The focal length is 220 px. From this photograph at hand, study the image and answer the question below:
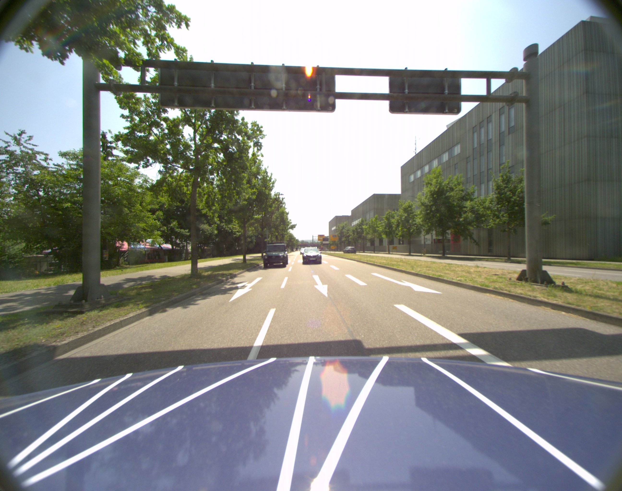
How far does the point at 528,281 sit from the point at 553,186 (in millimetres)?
27768

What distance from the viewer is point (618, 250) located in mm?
21326

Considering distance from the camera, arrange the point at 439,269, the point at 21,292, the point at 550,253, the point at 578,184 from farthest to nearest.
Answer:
the point at 550,253 > the point at 578,184 > the point at 439,269 > the point at 21,292

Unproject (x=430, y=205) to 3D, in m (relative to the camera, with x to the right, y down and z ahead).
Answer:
(15.97, -5.70, 29.38)

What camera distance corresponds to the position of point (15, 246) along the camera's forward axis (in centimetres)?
1302

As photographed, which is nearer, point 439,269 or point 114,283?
point 114,283

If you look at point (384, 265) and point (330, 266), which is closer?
point (384, 265)

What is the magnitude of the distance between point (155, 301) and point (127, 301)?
1.11 m

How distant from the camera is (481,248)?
33.4 m

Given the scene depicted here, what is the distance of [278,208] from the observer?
102ft

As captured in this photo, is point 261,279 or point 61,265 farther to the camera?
point 61,265

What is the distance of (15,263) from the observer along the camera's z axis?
39.9 ft

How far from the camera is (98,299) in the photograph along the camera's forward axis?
19.0 ft

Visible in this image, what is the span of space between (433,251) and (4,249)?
178ft

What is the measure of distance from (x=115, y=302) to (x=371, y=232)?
196ft

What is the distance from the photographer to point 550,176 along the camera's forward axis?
24079mm

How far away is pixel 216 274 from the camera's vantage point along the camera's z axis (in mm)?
13210

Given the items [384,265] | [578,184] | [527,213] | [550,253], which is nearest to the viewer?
[527,213]

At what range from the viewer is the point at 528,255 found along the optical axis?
6.52m

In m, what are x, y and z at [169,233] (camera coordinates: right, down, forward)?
(-17.64, -1.73, 27.00)

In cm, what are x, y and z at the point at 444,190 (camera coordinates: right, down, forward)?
(1703, -732, 2804)

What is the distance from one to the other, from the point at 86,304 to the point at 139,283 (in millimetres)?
4977

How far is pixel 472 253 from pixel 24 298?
44.9 m
